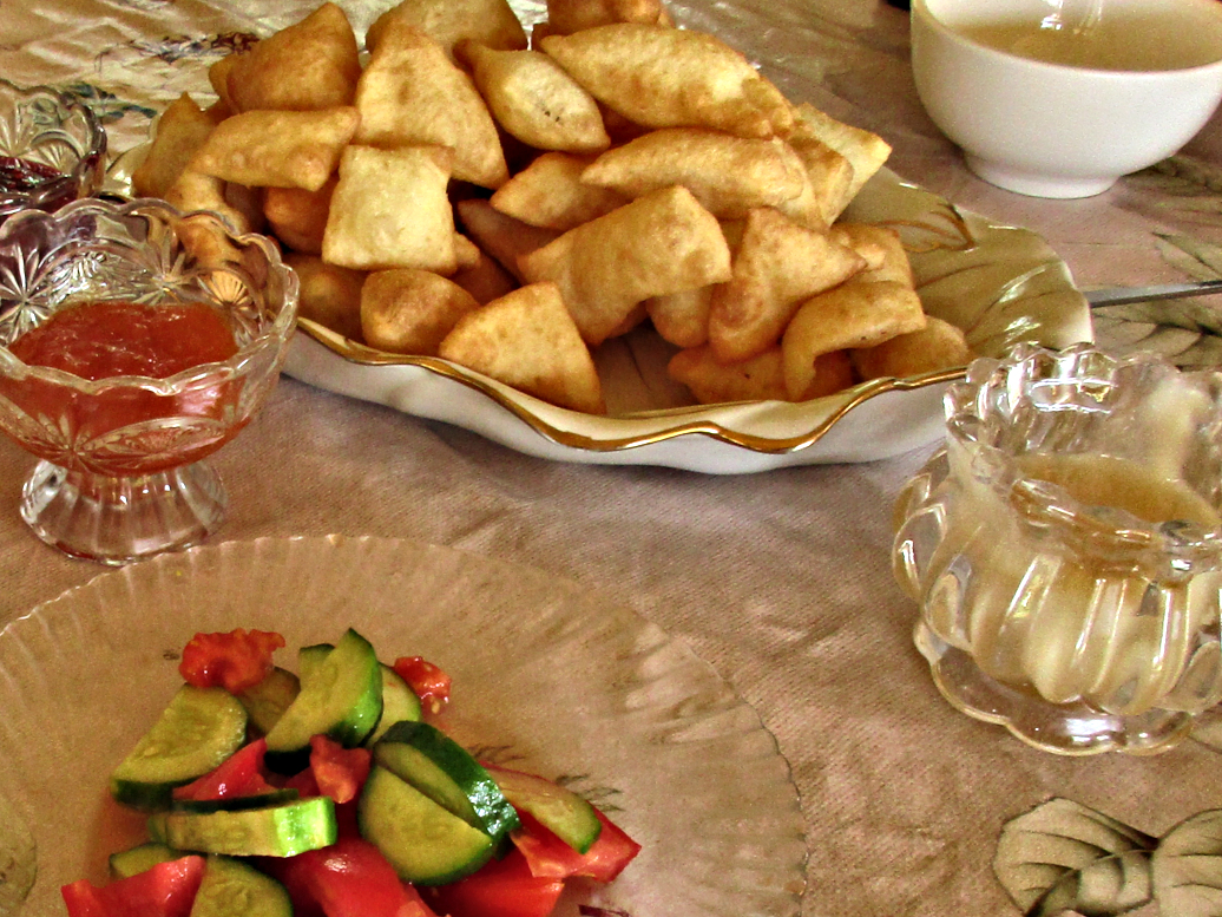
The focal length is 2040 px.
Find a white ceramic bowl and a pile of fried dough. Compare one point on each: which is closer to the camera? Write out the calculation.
White ceramic bowl: pixel (1070, 67), depth ~ 64.8 cm
Pile of fried dough: pixel (551, 188), depth ~ 57.7 cm
Compare the depths: 57.7 < 64.8
Answer: pile of fried dough
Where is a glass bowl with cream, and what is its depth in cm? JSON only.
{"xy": [1105, 547], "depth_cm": 45.3}
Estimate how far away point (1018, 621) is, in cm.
47.2
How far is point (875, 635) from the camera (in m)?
0.517
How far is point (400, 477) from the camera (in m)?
0.558
